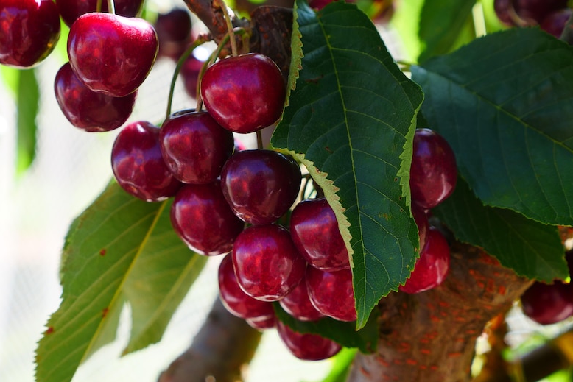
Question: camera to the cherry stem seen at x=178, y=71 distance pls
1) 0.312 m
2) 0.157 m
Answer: 1)

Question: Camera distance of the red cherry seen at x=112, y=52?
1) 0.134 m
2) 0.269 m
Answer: 2)

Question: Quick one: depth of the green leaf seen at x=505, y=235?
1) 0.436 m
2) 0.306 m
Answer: 2)

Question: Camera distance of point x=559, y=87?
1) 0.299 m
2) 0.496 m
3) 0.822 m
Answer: 1)

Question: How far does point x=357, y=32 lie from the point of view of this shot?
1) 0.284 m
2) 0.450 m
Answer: 1)

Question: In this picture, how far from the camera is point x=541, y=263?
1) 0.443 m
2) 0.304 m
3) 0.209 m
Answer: 2)

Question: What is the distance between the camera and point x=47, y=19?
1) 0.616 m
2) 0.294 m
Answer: 2)

